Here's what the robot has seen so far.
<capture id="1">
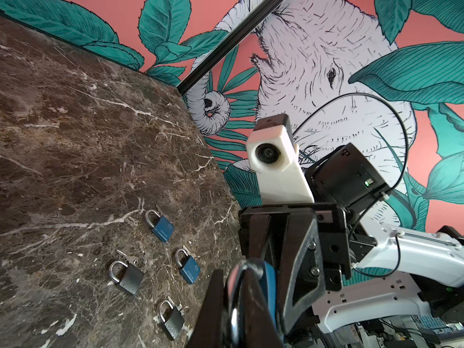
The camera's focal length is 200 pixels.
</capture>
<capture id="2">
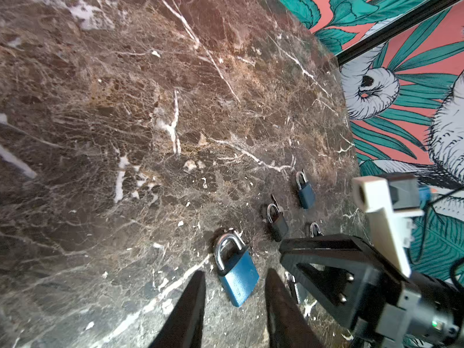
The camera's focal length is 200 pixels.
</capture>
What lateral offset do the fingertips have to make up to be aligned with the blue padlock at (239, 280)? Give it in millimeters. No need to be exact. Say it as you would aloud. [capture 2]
right nine millimetres
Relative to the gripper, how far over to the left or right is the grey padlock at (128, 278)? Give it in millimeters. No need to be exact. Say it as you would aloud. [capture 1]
left one hundred forty-nine millimetres
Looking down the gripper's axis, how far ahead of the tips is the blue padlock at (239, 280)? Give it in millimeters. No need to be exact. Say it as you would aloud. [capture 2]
eighty-one millimetres
